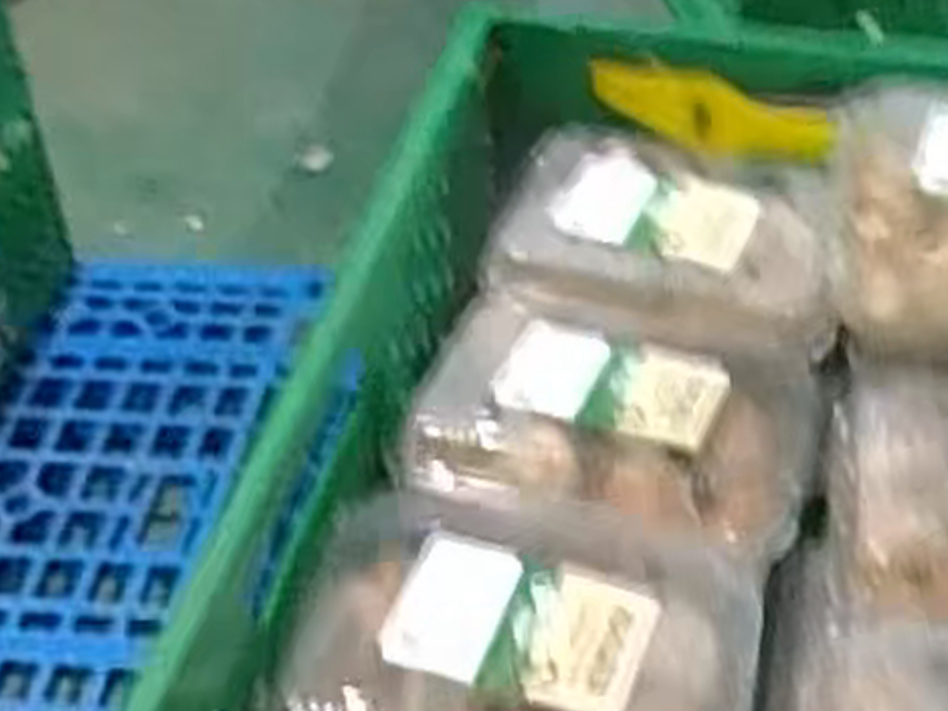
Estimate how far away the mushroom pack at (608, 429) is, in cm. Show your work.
Edge pixels: (419, 385), (815, 472)
Physical size ≈ 17.9 cm
Size in the image = √((815 - 419)² + (472 - 385)²) = 405 px
Focal length ≈ 1570 px
Distance from the camera = focal length · physical size / size in the image = 1570 · 17.9 / 405 = 69.4 cm
